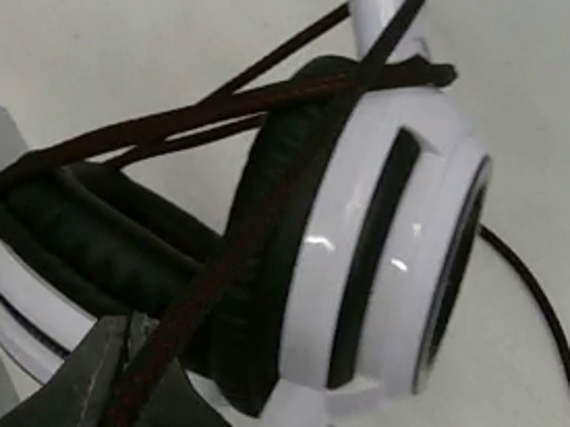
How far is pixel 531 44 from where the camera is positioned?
1.410 ft

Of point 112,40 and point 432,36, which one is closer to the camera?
point 432,36

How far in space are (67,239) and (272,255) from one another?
6.4 cm

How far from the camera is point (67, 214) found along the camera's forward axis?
225 millimetres

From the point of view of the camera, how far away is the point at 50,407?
9.4cm

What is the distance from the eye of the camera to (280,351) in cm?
20.2

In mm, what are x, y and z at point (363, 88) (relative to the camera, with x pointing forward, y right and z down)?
(203, 19, -30)

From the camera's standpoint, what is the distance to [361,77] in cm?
20.3

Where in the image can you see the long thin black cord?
(208, 115)

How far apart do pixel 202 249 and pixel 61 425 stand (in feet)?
0.507

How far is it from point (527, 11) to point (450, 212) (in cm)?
27.0

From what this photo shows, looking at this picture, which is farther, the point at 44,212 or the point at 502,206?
the point at 502,206

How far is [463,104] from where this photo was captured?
1.393ft

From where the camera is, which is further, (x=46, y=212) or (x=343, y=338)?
(x=46, y=212)

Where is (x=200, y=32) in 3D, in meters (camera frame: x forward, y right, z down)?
(0.486, -0.051, -0.108)

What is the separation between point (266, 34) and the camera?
473 millimetres

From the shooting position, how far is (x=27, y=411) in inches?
3.63

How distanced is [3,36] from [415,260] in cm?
41.6
